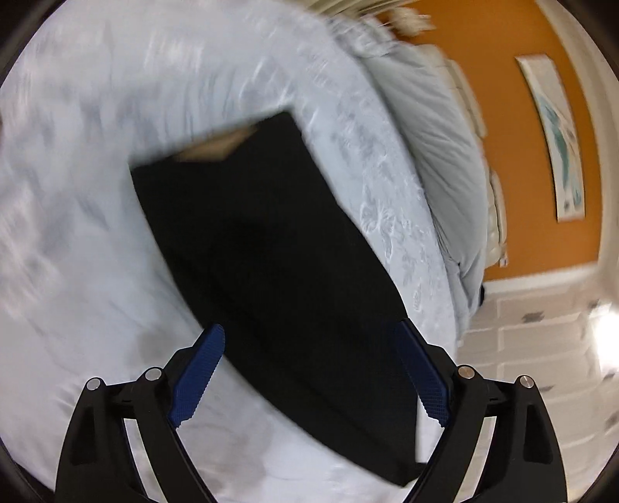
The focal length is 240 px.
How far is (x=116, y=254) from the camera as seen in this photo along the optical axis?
113 millimetres

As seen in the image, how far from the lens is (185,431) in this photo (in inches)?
4.86

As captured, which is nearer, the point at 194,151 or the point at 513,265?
the point at 194,151

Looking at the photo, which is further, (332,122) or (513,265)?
(513,265)

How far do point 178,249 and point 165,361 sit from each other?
0.255ft

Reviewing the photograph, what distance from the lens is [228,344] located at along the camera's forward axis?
0.168 metres

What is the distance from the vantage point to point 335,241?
280 millimetres

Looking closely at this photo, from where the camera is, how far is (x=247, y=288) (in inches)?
7.37

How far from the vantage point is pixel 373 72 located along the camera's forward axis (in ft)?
1.889

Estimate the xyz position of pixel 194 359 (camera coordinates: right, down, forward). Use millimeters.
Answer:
(-43, 37, 76)

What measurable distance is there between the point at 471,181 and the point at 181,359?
960 mm

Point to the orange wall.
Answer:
(515, 136)

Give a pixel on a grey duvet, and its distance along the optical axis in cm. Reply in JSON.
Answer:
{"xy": [433, 147], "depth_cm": 68.4}

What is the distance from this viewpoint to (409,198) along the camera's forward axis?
643mm

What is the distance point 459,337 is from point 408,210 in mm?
1103

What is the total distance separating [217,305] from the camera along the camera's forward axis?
16.8 cm

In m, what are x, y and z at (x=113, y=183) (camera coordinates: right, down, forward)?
(-0.130, -0.051, 0.111)

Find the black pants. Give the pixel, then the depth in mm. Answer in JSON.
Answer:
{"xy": [271, 252], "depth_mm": 206}

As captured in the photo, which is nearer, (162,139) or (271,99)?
(162,139)

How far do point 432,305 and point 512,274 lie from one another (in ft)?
6.601
